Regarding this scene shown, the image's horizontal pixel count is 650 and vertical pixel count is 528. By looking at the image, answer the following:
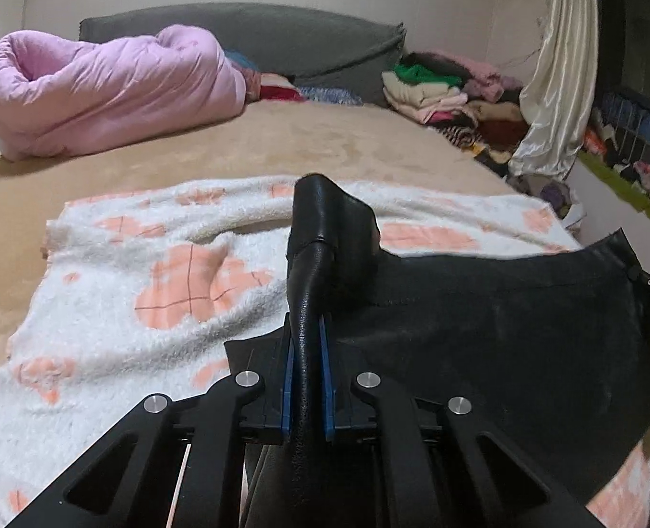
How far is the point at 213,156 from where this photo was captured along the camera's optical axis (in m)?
0.558

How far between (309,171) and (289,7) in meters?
1.655

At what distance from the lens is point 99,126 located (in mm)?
502

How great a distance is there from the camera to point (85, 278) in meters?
0.228

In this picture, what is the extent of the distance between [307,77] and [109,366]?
5.972 ft

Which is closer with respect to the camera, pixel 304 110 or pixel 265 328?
pixel 265 328

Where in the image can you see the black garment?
(488,330)

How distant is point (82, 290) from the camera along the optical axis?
218 millimetres

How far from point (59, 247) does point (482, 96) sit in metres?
1.906

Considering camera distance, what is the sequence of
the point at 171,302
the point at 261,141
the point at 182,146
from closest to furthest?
the point at 171,302
the point at 182,146
the point at 261,141

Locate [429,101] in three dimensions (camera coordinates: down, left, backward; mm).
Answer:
(-860, -575, -1331)

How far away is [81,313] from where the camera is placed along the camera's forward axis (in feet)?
0.653

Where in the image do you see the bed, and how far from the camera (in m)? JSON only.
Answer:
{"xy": [345, 148], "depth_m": 0.738}

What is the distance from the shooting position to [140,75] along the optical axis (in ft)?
1.604

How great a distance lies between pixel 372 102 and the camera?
1.680 metres

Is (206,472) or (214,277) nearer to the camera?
(206,472)

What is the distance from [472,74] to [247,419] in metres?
1.890

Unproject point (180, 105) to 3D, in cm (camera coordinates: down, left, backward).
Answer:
(-41.5, 37.5, -62.3)

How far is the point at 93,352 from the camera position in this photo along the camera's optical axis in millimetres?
165

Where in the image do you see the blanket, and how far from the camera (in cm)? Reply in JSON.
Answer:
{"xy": [125, 291], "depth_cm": 23.3}
